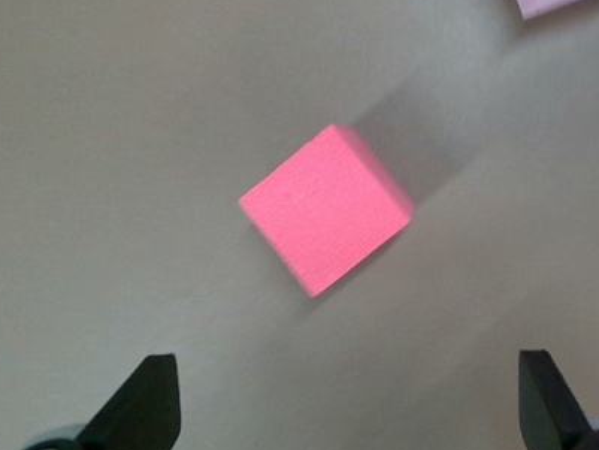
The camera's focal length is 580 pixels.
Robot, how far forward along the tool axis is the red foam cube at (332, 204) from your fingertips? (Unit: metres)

0.115 m forward.

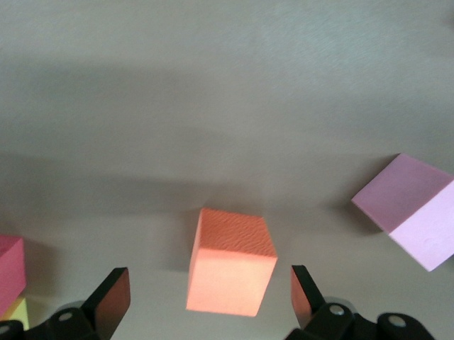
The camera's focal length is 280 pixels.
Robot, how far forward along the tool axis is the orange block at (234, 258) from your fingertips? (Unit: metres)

0.040 m forward.

